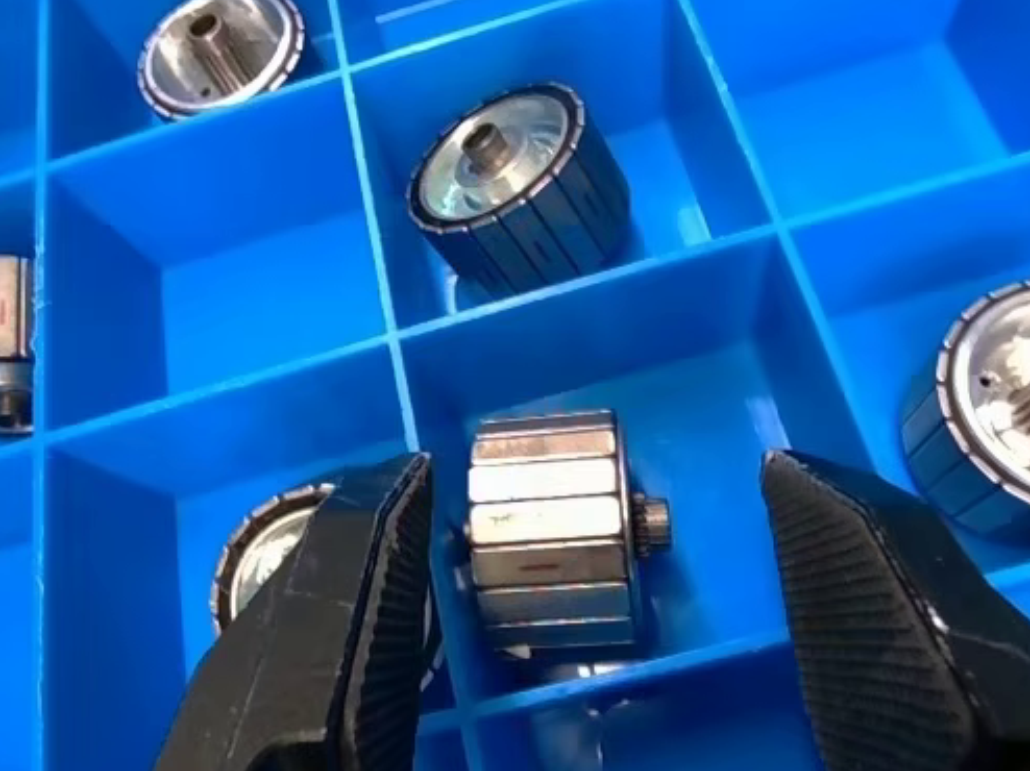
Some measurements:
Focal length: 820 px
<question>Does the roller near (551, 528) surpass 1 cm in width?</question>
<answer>Yes.</answer>
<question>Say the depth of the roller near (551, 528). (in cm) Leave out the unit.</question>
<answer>10.6</answer>
